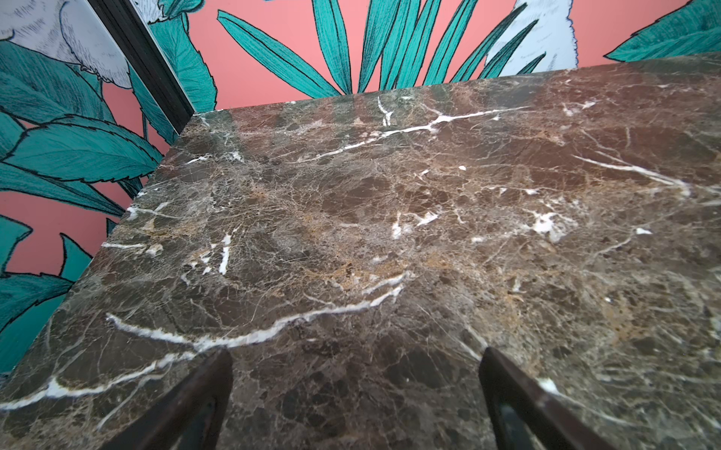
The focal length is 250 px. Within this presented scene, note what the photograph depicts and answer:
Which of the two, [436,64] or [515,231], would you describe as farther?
[436,64]

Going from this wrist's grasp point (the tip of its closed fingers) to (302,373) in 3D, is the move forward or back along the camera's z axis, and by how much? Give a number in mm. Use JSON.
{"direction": "forward", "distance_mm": 63}

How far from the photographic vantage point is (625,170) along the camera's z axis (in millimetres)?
226

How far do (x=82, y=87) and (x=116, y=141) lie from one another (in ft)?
0.194

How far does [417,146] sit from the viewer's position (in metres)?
0.280

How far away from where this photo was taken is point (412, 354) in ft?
0.514

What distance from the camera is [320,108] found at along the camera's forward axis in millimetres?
355

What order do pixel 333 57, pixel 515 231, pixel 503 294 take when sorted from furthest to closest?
1. pixel 333 57
2. pixel 515 231
3. pixel 503 294

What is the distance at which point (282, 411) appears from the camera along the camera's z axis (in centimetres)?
14.6

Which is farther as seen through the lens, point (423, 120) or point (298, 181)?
point (423, 120)

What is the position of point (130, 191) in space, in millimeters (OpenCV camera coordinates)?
(-292, -31, 331)

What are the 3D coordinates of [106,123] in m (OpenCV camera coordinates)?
(-0.301, -0.107, 0.308)

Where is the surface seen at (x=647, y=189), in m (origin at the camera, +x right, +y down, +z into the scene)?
(0.246, -0.021, 0.210)

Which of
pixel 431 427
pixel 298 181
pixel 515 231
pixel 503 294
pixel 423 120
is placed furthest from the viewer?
pixel 423 120

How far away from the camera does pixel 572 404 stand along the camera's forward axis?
13.4 cm

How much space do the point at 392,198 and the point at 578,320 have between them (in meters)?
0.153

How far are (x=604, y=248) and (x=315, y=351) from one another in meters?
0.218

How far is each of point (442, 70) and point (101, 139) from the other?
18.09 inches

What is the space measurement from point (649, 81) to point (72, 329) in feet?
2.062

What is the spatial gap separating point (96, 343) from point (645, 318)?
1.210 feet

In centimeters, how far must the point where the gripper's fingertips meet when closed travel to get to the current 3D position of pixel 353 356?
7.3

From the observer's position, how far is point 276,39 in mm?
352

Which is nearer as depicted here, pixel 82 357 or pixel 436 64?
pixel 82 357

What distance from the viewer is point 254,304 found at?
189 mm

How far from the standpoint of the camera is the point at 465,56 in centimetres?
36.9

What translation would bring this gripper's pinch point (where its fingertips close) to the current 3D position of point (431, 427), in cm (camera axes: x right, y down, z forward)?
(4.3, 5.4, 4.1)

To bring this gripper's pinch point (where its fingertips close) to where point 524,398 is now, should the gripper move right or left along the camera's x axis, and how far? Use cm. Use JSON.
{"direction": "right", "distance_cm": 4.9}
